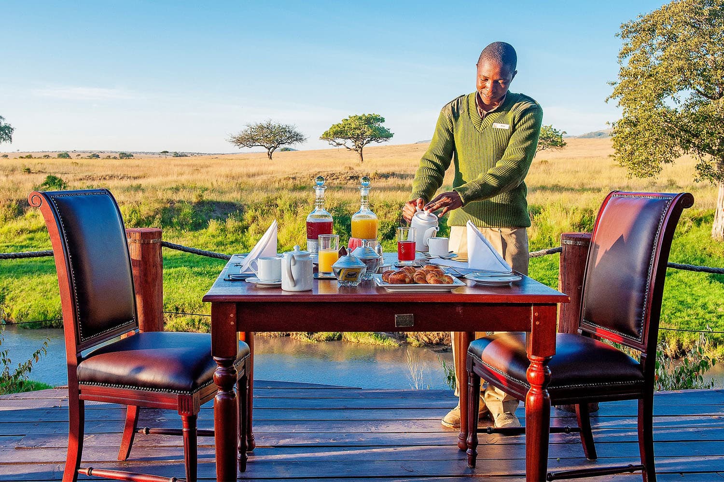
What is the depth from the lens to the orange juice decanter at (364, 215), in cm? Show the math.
Edge pixels: (364, 176), (364, 239)
Actual size across the view ≈ 22.6 cm
Size in pixels = 239 - 176 = 63 px
Focal length ≈ 630 px
Distance = focal length * actual size / size in pixels = 630 * 22.6 / 63 = 226.0 cm
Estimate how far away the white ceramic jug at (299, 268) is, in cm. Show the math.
Edge pixels: (297, 245), (297, 291)
Actual size across the view ≈ 13.0 cm
Size in pixels = 291 - 245 = 46 px
Distance = focal length * actual size / size in pixels = 630 * 13.0 / 46 = 178.0 cm
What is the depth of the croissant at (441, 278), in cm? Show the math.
Edge pixels: (425, 277), (453, 279)
Actual size across the view ≈ 8.0 cm
Size in pixels = sqrt((453 - 425)^2 + (279 - 277)^2) = 28 px
Distance = focal length * actual size / size in pixels = 630 * 8.0 / 28 = 180.0 cm
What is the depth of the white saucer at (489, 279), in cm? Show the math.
Edge pixels: (465, 277), (521, 278)
Actual size across the view ≈ 17.2 cm
Size in pixels = sqrt((521 - 465)^2 + (278 - 277)^2) = 56 px
Distance = focal length * actual size / size in pixels = 630 * 17.2 / 56 = 193.5 cm
